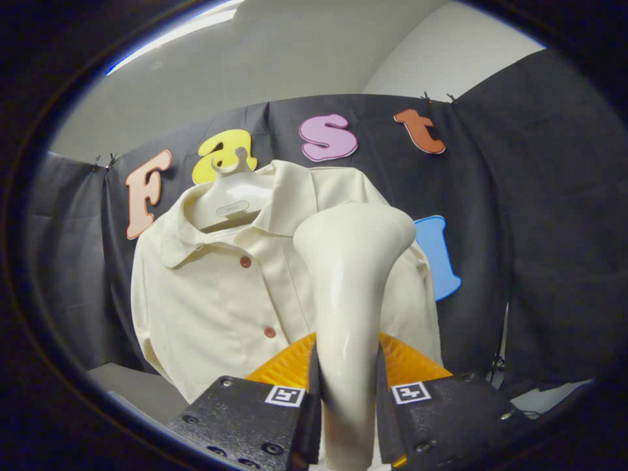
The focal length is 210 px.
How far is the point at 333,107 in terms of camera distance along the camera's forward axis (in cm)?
70.0

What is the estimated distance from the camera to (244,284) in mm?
231

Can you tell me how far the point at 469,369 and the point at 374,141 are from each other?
1042 millimetres

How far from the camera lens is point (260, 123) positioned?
0.66 m

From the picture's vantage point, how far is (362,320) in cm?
10.6

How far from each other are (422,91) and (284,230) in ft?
4.70

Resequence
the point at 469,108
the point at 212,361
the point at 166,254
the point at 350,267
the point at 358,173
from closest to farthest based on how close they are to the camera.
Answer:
1. the point at 350,267
2. the point at 212,361
3. the point at 166,254
4. the point at 358,173
5. the point at 469,108

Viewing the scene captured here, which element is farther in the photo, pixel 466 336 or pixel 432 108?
pixel 432 108

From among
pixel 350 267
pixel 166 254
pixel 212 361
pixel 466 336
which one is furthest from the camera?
pixel 466 336

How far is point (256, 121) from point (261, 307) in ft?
2.43

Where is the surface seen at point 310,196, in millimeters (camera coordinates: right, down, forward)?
(-6, -58, 274)

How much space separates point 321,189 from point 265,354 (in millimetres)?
249

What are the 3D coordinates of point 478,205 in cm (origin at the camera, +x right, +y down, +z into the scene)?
(56.6, -13.0, 58.1)

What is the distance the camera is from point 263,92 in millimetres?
1560

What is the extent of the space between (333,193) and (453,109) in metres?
0.99

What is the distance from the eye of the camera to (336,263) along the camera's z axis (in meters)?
0.13

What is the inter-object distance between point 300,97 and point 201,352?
0.97 metres

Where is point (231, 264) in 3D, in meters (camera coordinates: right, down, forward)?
(-0.098, 0.037, 0.236)

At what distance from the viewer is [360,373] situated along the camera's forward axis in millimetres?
88

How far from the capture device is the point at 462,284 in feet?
1.79

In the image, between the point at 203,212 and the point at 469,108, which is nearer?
the point at 203,212

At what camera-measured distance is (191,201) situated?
27.2 centimetres

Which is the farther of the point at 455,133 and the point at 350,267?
the point at 455,133
